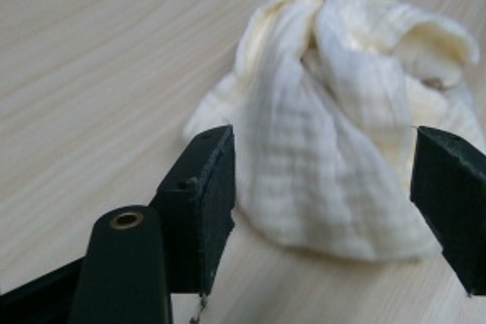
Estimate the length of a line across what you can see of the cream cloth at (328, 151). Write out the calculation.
True span ≈ 13.7 cm
Endpoints: (285, 244), (398, 2)
Span in the image = √((398 - 285)² + (244 - 2)²) = 267 px
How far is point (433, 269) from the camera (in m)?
0.158
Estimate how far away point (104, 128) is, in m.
0.184
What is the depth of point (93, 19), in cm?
22.9
